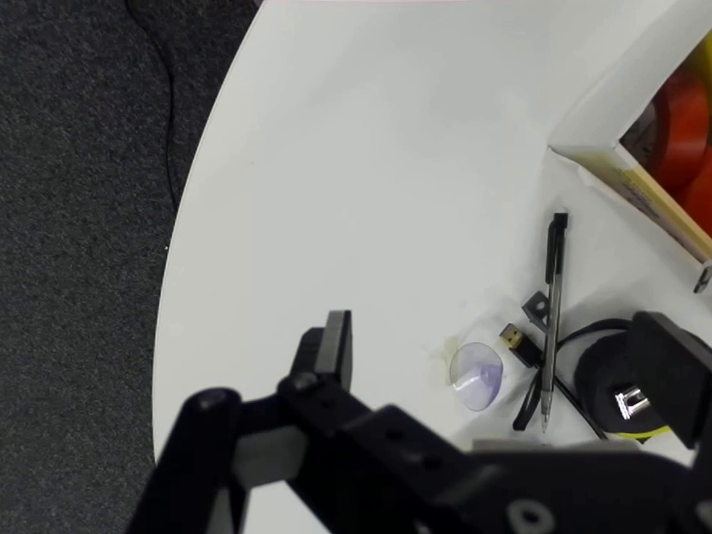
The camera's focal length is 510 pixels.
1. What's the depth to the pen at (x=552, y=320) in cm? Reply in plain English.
About 32.6 centimeters.
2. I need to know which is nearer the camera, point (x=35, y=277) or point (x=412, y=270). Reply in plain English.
Point (x=412, y=270) is nearer.
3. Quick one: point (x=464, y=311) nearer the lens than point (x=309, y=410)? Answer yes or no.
no
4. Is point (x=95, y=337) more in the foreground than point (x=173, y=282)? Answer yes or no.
no
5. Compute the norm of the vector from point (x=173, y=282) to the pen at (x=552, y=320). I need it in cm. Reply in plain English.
Just about 25.6 centimeters.
